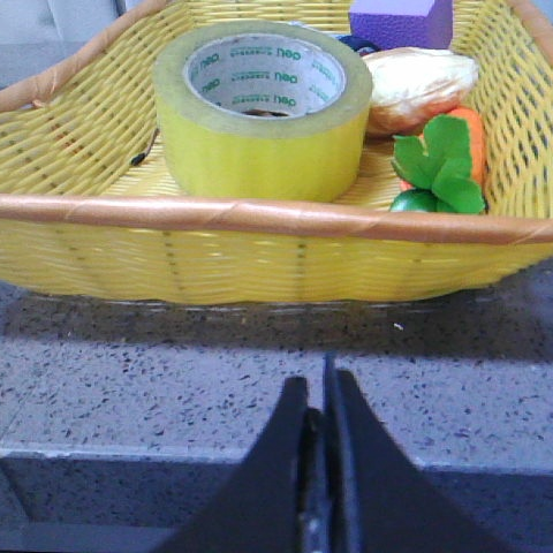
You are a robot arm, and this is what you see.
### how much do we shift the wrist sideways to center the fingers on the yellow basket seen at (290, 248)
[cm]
left: 1.0 cm

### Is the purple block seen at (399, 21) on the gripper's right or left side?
right

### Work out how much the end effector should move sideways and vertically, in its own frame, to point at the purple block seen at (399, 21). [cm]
right: 5.7 cm, up: 8.9 cm

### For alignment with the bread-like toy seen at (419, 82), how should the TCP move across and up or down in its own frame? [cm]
right: 5.7 cm, up: 5.4 cm

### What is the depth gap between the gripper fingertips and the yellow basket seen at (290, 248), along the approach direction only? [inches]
3.6 in

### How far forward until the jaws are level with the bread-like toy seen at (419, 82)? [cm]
23.8 cm

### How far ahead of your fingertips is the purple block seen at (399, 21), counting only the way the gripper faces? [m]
0.337 m

